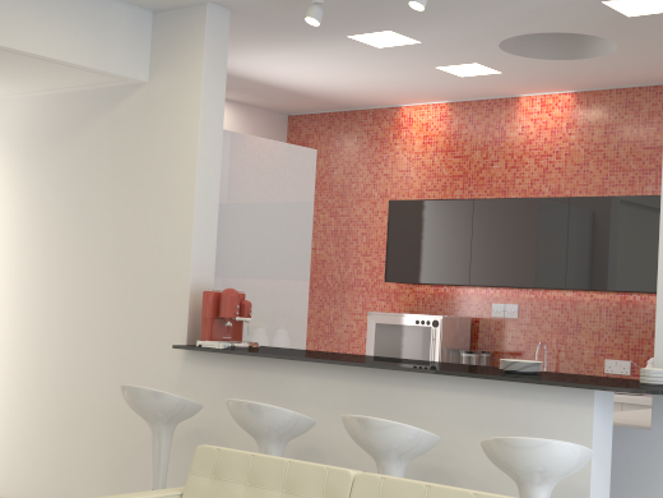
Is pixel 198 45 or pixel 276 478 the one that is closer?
pixel 276 478

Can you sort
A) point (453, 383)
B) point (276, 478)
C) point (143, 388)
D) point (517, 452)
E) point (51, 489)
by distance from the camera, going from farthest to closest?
point (51, 489)
point (143, 388)
point (453, 383)
point (517, 452)
point (276, 478)

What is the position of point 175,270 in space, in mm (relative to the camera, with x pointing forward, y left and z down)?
(6566, 905, 122)

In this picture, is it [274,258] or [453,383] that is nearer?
[453,383]

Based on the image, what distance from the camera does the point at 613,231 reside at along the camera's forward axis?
25.6 ft

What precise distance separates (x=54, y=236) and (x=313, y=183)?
5.65 feet

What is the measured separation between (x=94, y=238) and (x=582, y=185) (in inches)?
142

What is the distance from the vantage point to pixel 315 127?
10.1 meters

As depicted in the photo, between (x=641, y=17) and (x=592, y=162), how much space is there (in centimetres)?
213

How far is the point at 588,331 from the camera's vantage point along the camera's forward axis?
8.26m

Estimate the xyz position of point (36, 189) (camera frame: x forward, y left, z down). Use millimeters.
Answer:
(7476, 1943, -390)

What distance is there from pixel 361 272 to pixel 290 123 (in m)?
1.63

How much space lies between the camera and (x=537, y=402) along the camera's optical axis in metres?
5.00

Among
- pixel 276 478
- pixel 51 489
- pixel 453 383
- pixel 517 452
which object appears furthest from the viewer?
pixel 51 489

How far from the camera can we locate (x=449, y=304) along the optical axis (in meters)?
9.05

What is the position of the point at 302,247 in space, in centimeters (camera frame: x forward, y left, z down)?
(749, 19, -1)

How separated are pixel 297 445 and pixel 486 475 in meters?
1.15

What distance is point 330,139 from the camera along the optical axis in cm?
998

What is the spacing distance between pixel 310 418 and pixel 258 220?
2.05 metres

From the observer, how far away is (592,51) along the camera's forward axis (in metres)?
7.39

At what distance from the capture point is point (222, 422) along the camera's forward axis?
623 cm

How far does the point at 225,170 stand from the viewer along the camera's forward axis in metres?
6.93

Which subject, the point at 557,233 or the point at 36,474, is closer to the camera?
the point at 36,474
